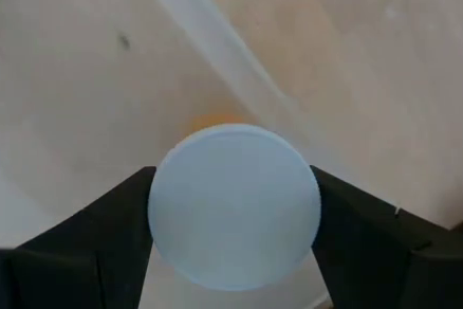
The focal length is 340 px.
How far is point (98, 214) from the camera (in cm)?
7.1
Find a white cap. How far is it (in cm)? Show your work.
Position in the image: (235, 196)
Endpoints: (148, 207), (319, 207)
Apparent size = 319 - 148 = 171 px
True size ≈ 4.3 cm
Distance = focal length × true size / apparent size = 340 × 4.3 / 171 = 8.5 cm
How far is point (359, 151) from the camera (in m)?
0.173
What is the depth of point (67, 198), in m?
0.165
